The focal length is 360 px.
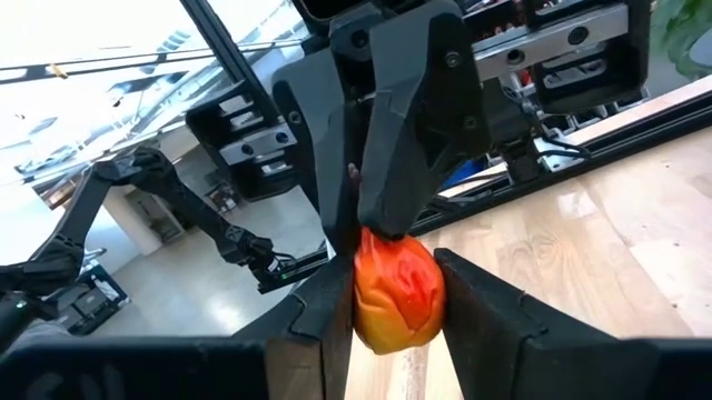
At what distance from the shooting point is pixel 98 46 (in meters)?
3.481

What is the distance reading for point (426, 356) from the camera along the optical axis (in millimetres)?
412

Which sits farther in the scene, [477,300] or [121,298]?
[121,298]

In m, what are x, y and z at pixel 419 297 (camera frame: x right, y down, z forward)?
(0.015, 0.023, 0.086)

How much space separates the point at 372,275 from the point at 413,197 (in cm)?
2.6

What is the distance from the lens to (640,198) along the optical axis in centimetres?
44.5

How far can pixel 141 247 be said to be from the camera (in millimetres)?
5117

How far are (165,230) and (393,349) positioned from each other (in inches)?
232.01

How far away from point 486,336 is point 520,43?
0.109 m

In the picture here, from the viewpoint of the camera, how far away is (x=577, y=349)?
0.148ft

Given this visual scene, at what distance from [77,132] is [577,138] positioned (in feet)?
18.272

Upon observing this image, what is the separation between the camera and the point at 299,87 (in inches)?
5.28

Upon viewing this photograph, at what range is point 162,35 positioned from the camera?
151.91 inches

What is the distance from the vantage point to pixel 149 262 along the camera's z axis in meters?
5.216

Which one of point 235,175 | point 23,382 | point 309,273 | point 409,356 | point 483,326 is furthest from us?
point 309,273

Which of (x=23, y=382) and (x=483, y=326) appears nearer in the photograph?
(x=23, y=382)

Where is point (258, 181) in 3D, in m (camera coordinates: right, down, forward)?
(-0.053, -0.011, 0.192)
